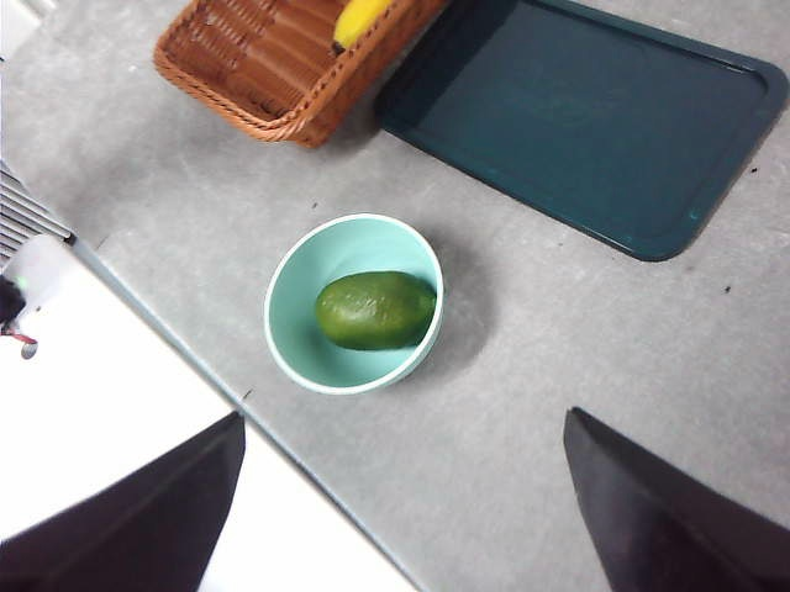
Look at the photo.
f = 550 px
Query: Is the gap between the fingertips and the avocado smaller than 500 millimetres?
Options: No | Yes
Result: Yes
Query: Is the bowl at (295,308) on the left or right of the gripper as seen in the photo?
Options: left | right
Result: left
Query: How far in the gripper's pointing direction does the bowl lie beyond the fingertips?
Options: 246 millimetres | 126 millimetres
Result: 246 millimetres
